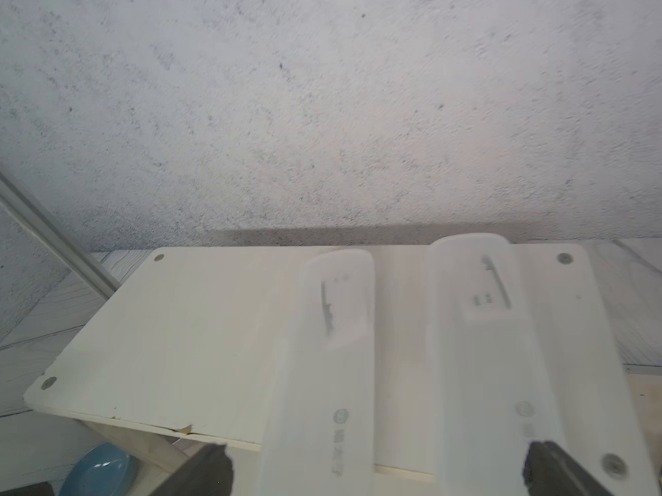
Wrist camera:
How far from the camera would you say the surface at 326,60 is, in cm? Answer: 37.0 cm
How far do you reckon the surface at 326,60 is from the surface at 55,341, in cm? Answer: 65.8 cm
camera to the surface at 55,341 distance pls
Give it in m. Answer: 0.678 m
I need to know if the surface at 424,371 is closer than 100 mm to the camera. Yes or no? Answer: no
